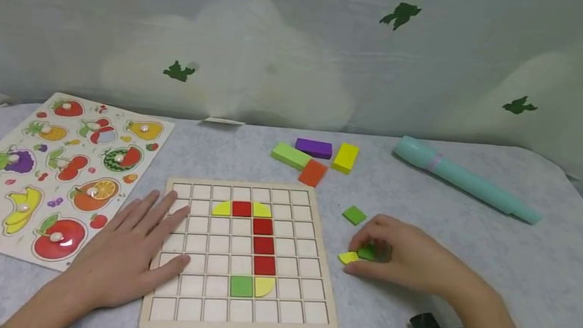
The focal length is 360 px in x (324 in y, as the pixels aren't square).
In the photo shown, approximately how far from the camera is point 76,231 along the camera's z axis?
1.396ft

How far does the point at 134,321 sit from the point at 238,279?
12.4cm

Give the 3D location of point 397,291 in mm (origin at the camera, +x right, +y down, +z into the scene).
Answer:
(130, 177, 477)

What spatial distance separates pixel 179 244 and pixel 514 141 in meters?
0.685

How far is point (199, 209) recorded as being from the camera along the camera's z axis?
490mm

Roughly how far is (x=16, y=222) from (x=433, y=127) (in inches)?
28.19

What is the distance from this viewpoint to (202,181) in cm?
52.2

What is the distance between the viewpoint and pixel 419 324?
1.431 feet

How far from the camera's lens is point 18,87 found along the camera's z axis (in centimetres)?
56.2

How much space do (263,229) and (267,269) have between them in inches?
2.41

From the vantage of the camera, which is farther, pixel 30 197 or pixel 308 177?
pixel 308 177

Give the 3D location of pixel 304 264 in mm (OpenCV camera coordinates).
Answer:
(16, 143, 472)

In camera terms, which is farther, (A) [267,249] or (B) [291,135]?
(B) [291,135]

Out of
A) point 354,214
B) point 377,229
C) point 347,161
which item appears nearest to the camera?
point 377,229

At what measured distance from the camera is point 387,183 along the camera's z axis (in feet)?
1.999

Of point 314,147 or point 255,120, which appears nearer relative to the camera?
point 314,147

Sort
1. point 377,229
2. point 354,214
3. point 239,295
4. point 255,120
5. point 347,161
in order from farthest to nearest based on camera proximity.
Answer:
point 255,120 → point 347,161 → point 354,214 → point 377,229 → point 239,295

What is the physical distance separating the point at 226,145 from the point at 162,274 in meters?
0.257

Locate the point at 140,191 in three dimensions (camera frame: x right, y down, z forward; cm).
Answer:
(-21.3, 4.4, 48.7)

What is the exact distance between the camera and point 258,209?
0.510m

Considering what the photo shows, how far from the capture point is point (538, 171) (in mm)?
702

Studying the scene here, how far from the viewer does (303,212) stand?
20.73 inches

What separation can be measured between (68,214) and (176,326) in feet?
0.690
